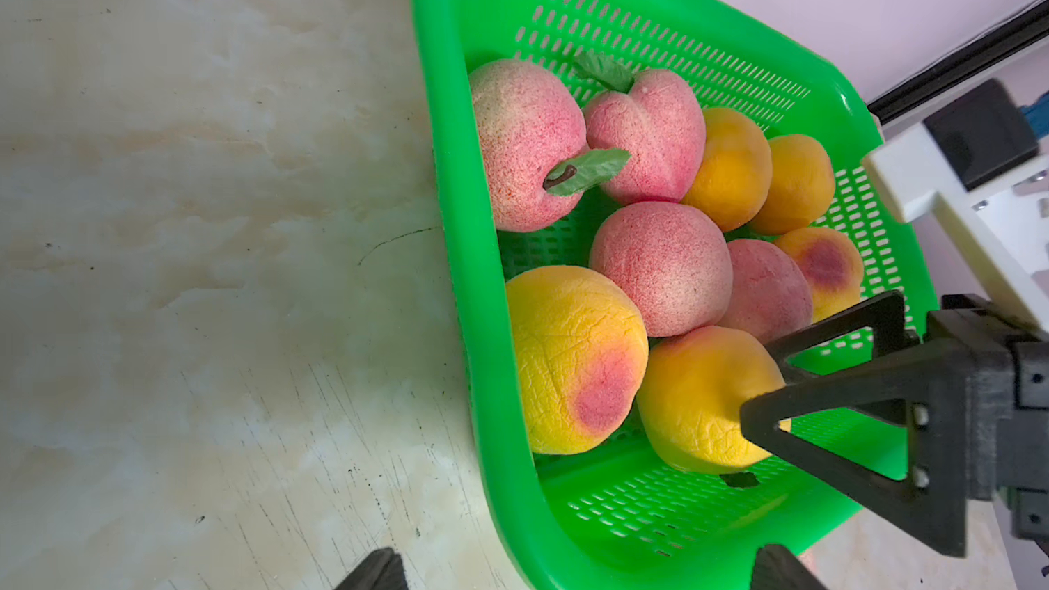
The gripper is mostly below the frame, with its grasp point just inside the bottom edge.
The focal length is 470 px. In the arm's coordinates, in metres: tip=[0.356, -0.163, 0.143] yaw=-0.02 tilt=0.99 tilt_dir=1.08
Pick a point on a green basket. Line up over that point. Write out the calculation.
Green basket: at (631, 540)
Going straight down, the gripper lands at: (495, 561)
Error right in the image ≈ 0.068 m
Error up in the image ≈ 0.001 m
Image right, in the arm's axes = (cos(yaw), sin(yaw)) = (cos(-0.02), sin(-0.02)) = (1.000, -0.020)
Image up, in the arm's axes = (-sin(yaw), cos(yaw)) = (0.020, 1.000)
Move = error right × image right + error up × image up = 0.068 × (1.000, -0.020) + 0.001 × (0.020, 1.000) = (0.068, 0.000) m
Target = tip + move = (0.356, -0.163) + (0.068, 0.000) = (0.424, -0.163) m
Distance to move = √(0.068² + 0.000²) = 0.068 m
Already lined up (within 0.02 m)? 0.068 ≥ 0.02, so no
